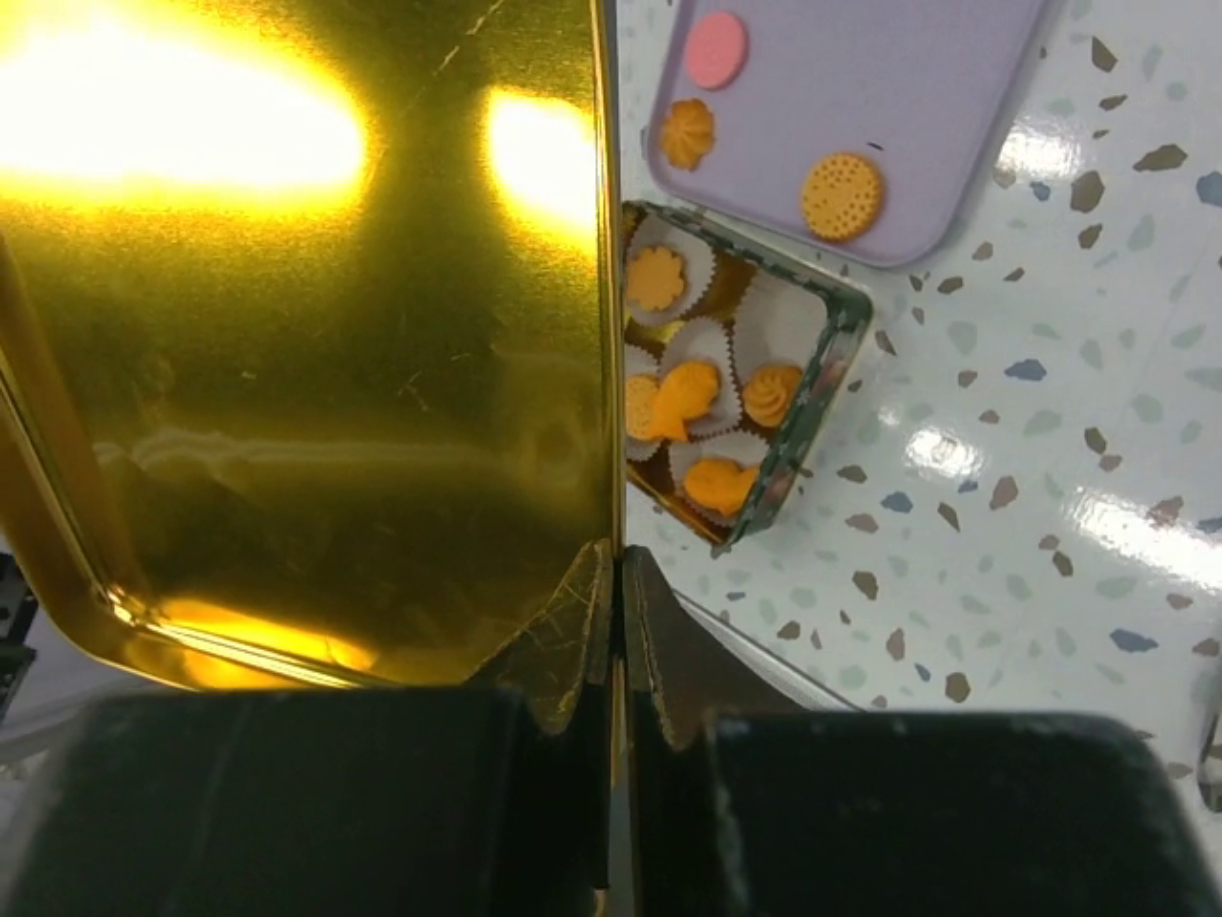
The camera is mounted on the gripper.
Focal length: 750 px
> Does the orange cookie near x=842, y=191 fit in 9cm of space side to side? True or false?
True.
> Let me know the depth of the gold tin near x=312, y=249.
~15.8cm.
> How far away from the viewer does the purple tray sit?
~40.0cm.
